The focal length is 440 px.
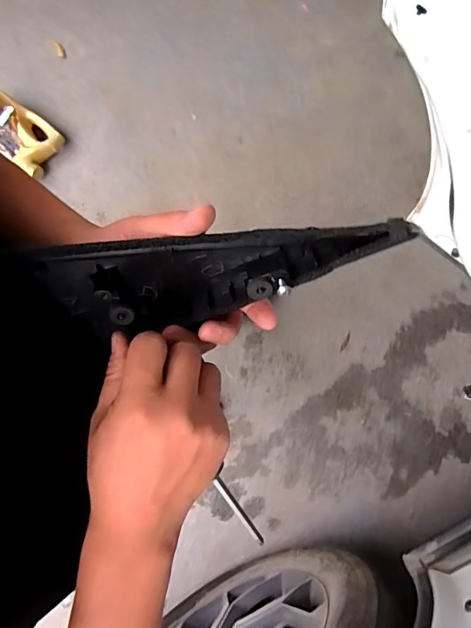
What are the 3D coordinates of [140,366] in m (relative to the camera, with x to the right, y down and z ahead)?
(-0.056, 0.030, 0.261)

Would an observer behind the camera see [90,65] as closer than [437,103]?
No

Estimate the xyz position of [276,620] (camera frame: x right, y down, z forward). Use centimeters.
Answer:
(8.6, 64.4, 96.0)

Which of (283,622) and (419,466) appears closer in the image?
(283,622)

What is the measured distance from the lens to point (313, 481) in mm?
1316

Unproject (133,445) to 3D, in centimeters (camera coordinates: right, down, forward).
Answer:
(-5.8, 7.3, 25.1)

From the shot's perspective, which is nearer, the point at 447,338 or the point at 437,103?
the point at 437,103

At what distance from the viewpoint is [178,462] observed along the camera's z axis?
0.851ft

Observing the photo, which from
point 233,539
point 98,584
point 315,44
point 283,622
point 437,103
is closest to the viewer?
point 98,584

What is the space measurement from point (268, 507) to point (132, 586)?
114.4cm

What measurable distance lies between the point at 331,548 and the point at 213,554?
0.356 metres

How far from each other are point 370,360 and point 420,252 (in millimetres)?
372

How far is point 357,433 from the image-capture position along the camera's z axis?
4.319 ft

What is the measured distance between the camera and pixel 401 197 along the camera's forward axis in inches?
55.96

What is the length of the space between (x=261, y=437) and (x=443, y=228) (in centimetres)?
78.6

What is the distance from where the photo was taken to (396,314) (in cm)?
138.9

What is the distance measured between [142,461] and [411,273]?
1.310 metres

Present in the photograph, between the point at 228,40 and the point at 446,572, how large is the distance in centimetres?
165.4

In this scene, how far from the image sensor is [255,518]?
1.305 metres

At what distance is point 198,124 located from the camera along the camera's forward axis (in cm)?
151.2

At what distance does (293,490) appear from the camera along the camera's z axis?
4.347 feet

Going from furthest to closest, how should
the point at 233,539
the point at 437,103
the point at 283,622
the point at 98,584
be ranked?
the point at 233,539 > the point at 283,622 > the point at 437,103 > the point at 98,584

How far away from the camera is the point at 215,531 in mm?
1296
